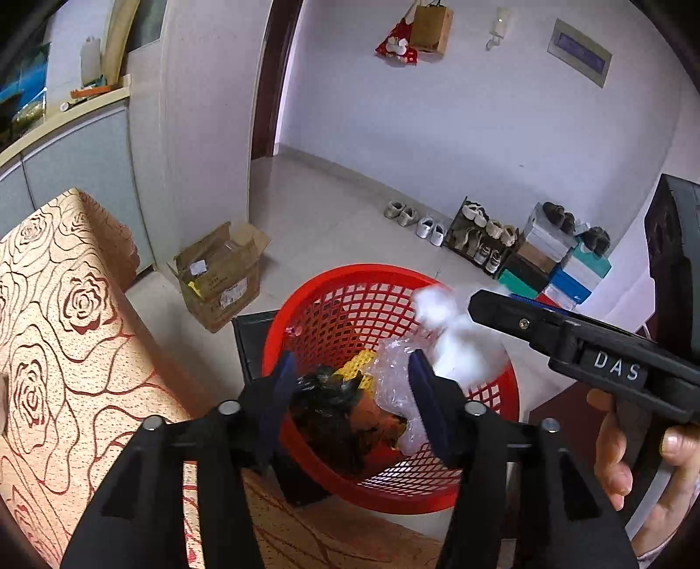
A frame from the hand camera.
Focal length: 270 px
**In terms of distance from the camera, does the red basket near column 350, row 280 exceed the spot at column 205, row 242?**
No.

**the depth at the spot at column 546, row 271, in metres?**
1.292m.

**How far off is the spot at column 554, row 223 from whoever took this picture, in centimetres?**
110.9cm.

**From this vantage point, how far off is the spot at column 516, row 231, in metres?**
1.435m.

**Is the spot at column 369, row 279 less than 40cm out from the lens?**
Yes.

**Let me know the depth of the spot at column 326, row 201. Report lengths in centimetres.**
158.7cm.

